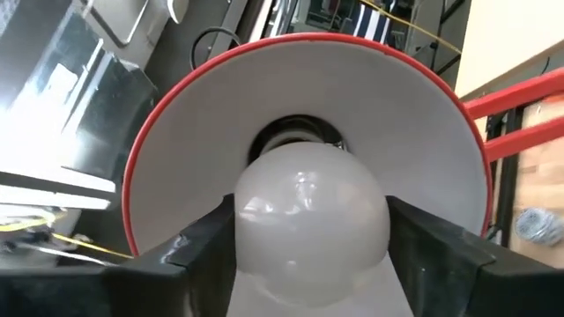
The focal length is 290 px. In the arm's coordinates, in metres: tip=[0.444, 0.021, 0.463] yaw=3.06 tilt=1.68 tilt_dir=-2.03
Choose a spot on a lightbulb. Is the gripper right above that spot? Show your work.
Lightbulb: at (310, 211)
Going straight down, the gripper lands at: (314, 207)
Offset right in the image: about 0.001 m
Offset up in the image: about -0.024 m
Image right, in the arm's axes = (cos(yaw), sin(yaw)) = (cos(3.06), sin(3.06)) = (-0.997, 0.082)
Image up, in the arm's axes = (-sin(yaw), cos(yaw)) = (-0.082, -0.997)
Move = offset right * image right + offset up * image up = 0.001 * (-0.997, 0.082) + (-0.024) * (-0.082, -0.997) = (0.001, 0.024) m
New position = tip + move = (0.444, 0.021) + (0.001, 0.024) = (0.445, 0.045) m
Length of the move = sqrt(0.001^2 + 0.024^2) = 0.024 m
Lined up (within 0.02 m)? 0.024 >= 0.02, so no
